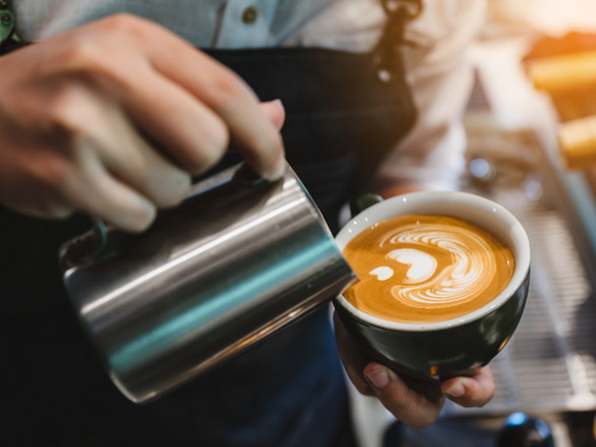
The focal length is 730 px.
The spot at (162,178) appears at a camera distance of 11.2 inches.
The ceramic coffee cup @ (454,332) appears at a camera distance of 13.6 inches.
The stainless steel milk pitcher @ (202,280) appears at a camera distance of 12.8 inches.
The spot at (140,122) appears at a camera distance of 10.8 inches.
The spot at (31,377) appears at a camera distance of 22.5 inches.
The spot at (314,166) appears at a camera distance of 21.8 inches.
